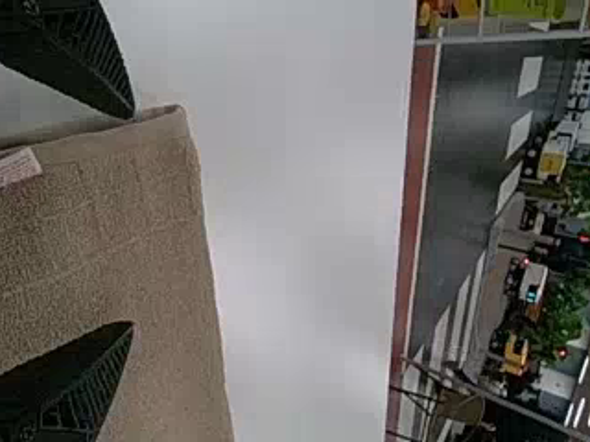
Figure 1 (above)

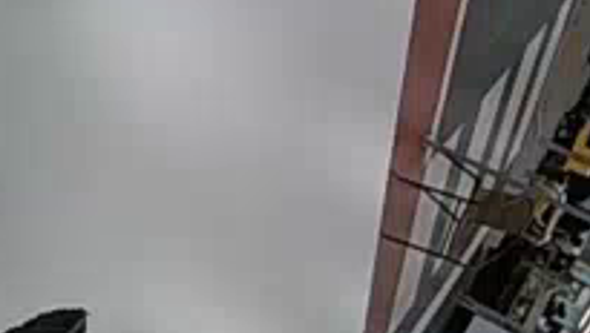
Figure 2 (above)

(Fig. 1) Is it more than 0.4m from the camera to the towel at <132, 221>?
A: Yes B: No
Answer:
B: No
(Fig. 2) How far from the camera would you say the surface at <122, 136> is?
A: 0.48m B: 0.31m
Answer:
B: 0.31m
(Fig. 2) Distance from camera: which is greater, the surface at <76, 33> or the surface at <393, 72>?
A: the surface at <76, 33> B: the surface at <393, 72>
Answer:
B: the surface at <393, 72>
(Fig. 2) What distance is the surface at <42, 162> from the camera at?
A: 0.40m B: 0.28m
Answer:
B: 0.28m
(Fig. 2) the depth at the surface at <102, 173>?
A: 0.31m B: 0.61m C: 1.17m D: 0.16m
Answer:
A: 0.31m
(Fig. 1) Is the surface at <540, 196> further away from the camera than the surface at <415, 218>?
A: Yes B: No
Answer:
A: Yes
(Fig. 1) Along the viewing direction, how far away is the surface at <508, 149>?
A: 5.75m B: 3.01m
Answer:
A: 5.75m
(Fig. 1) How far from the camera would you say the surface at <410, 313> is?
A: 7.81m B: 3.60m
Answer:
B: 3.60m
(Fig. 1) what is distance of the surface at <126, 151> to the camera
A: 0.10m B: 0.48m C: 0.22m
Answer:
C: 0.22m
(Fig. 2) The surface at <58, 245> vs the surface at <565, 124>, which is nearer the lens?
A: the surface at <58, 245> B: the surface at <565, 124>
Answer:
A: the surface at <58, 245>
